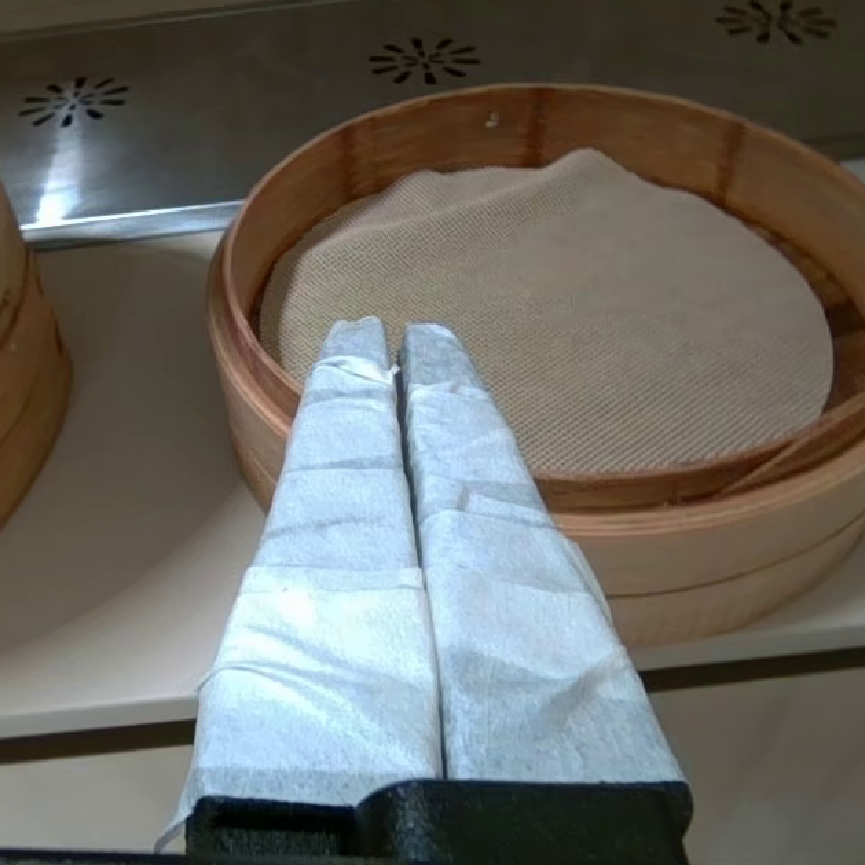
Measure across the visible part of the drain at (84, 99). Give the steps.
True size ~ 7.5 cm
Endpoints: (20, 113), (128, 90)
Size in pixels = sqrt((128 - 20)**2 + (113 - 90)**2) = 110 px
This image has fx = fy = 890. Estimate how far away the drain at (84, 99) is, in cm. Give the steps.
Distance = focal length * true size / size in pixels = 890 * 7.5 / 110 = 60.7 cm
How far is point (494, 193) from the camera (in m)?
0.433
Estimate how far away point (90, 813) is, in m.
0.343
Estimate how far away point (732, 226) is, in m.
0.404
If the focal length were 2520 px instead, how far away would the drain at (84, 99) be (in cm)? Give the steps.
Distance = focal length * true size / size in pixels = 2520 * 7.5 / 110 = 171.8 cm
